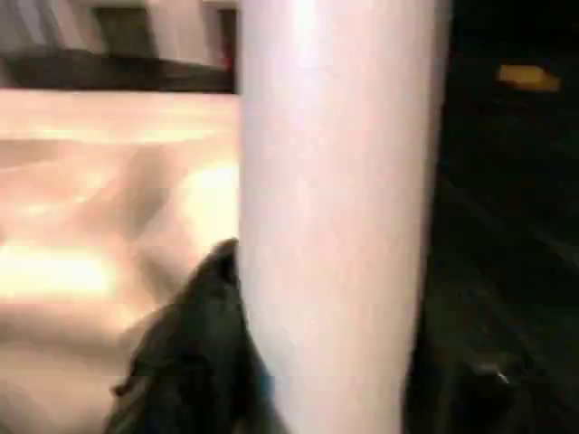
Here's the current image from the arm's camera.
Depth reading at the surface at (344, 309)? Roughly 7.2 cm
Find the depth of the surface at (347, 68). Roughly 6.3 cm
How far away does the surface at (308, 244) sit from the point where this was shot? Roughly 7.1 cm
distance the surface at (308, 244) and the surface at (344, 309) Roughly 1.5 cm
